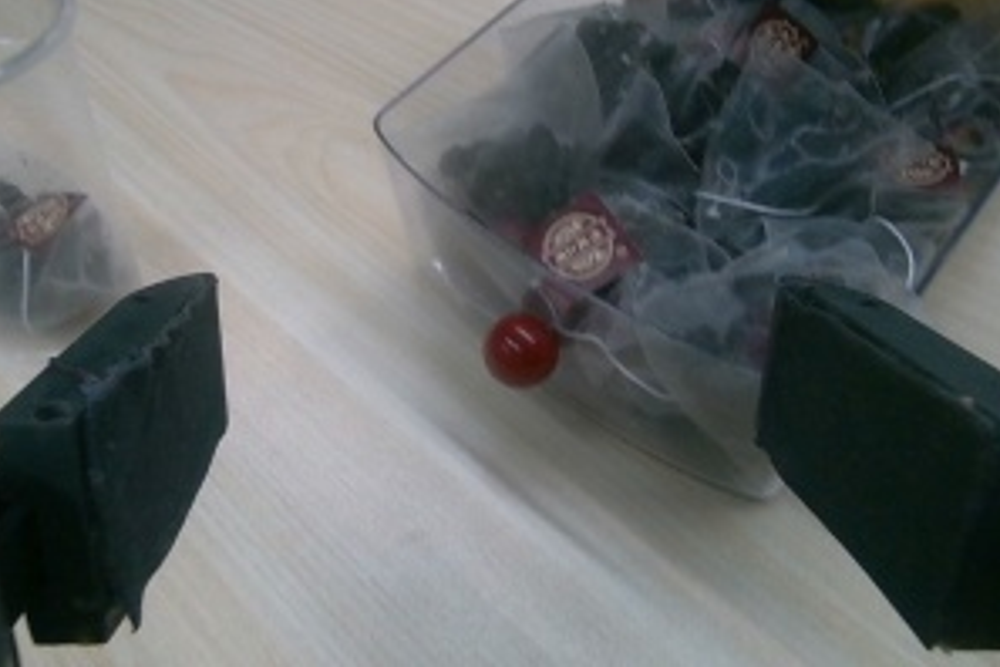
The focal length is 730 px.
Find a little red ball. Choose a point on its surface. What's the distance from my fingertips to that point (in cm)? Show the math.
Where the fingertips would meet: pixel (481, 305), depth ≈ 11.2 cm
Little red ball: pixel (520, 345), depth ≈ 16.5 cm
Forward = object depth - fingertip depth = 16.5 - 11.2 = 5.3 cm
Right of the fingertips ≈ 1.3 cm
Down from the fingertips ≈ 1.2 cm
Straight-line distance = √(forward² + right² + down²) = √(5.3² + 1.3² + 1.2²) = 5.6 cm
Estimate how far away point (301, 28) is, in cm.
33.4
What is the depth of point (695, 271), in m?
0.155
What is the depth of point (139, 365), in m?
0.072
